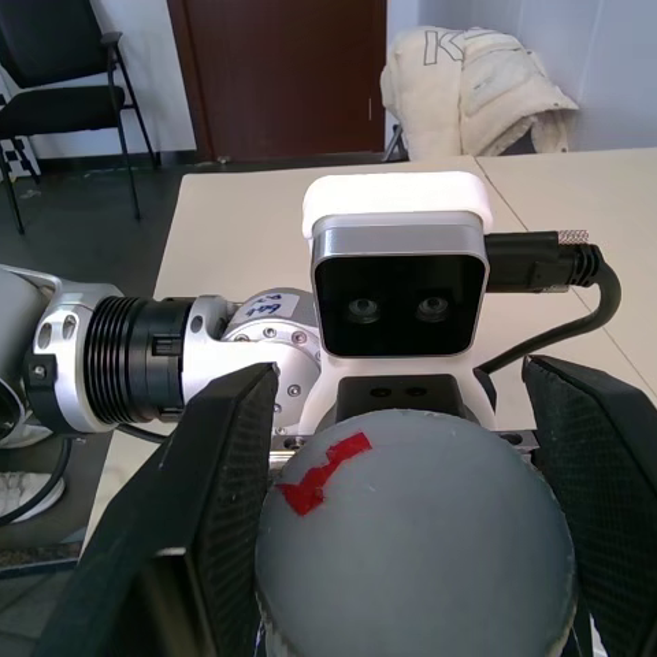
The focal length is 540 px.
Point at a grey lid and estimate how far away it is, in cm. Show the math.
Location: (434, 548)
Edges: (259, 533), (568, 533)
Size in pixels = 568 - 259 = 309 px
True size ≈ 4.5 cm
Distance = focal length · true size / size in pixels = 540 · 4.5 / 309 = 7.9 cm
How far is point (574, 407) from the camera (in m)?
0.083
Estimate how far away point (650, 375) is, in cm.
42.9
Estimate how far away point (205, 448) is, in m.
0.069
